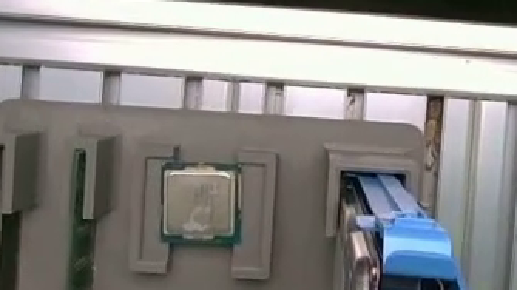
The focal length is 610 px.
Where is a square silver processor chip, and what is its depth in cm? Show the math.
Location: (199, 190)
Edges: (199, 239), (201, 163)
Size in pixels = sqrt((201 - 199)**2 + (239 - 163)**2) = 76 px
True size ~ 3.5 cm
Depth = focal length * true size / size in pixels = 610 * 3.5 / 76 = 28.1 cm
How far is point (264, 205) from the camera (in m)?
0.280
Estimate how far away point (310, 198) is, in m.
0.292
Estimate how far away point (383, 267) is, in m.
0.144
